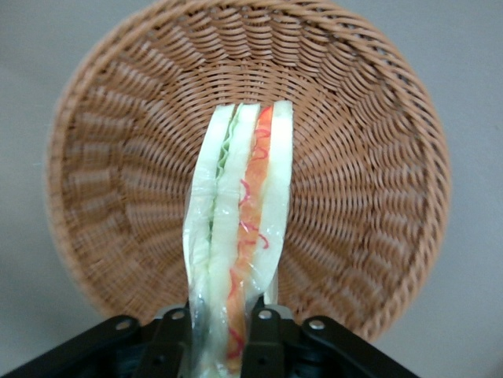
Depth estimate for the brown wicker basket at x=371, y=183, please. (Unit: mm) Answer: 251 millimeters
